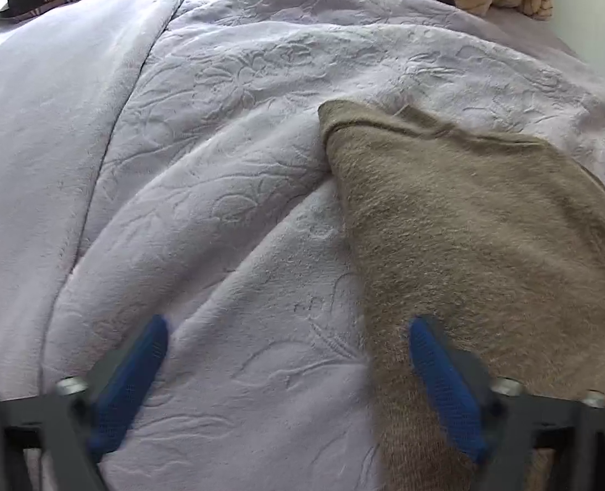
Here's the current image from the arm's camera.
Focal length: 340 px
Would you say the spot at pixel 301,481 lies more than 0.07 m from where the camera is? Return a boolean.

true

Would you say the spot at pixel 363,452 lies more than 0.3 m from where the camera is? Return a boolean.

false

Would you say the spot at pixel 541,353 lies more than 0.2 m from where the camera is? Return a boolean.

false

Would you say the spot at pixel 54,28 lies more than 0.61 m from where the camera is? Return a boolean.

false

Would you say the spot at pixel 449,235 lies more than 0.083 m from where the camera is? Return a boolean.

true

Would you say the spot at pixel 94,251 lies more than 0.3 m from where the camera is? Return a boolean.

false

